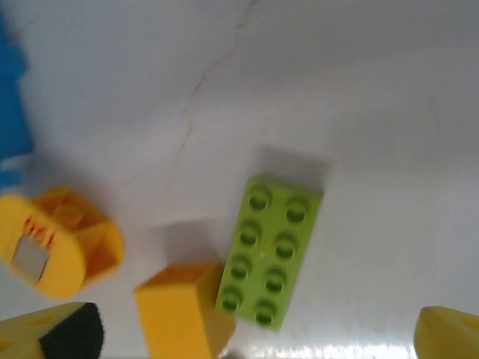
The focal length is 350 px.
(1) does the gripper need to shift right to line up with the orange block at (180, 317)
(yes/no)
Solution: no
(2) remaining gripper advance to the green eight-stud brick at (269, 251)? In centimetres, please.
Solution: 5.5 centimetres
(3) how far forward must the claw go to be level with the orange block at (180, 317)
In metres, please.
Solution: 0.043 metres
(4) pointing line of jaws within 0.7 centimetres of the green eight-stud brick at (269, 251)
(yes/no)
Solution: no
